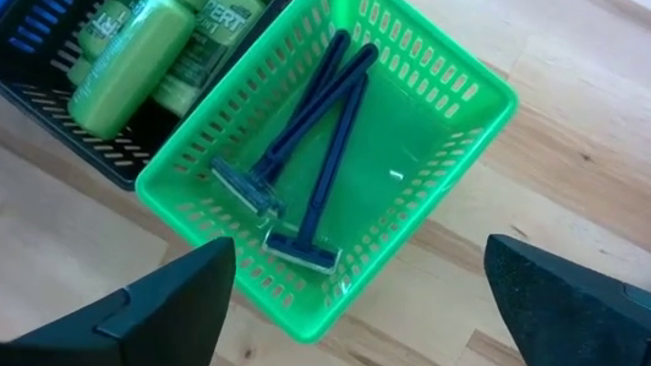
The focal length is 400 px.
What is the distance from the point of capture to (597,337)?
0.220 feet

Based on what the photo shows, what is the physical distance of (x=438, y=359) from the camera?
0.23m

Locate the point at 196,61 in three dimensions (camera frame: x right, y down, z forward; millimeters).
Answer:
(-70, -66, 220)

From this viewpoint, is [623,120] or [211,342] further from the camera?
[623,120]

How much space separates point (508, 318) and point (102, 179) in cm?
24.7

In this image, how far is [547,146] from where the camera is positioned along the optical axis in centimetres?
24.1

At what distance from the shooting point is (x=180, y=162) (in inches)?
8.03

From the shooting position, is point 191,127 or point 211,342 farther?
point 191,127

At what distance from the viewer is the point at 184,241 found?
0.25 meters

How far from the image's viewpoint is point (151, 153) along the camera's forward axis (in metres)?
0.23

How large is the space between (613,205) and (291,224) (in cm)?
19.6

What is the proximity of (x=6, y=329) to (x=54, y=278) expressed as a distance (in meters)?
0.04

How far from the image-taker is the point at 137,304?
0.07 m

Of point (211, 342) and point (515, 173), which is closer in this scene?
point (211, 342)

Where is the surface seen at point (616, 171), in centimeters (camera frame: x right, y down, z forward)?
(17.8, -0.7, 23.7)

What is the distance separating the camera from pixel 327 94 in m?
0.23

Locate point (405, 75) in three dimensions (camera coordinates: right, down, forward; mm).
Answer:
(47, -63, 234)

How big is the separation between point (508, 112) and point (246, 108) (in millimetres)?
133

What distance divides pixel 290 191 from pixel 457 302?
0.12 meters

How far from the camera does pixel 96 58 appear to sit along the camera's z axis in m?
0.22

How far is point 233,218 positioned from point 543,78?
20.9 cm
